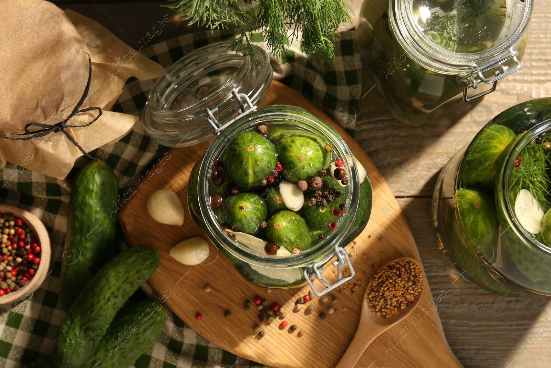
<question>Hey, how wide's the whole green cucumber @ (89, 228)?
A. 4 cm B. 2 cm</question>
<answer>A</answer>
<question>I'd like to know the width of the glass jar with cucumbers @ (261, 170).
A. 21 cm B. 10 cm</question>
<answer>B</answer>
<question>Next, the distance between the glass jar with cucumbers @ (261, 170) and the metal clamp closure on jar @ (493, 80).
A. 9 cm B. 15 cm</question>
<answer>B</answer>
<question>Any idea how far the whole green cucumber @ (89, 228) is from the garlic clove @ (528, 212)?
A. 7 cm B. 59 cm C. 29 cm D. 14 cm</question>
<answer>C</answer>
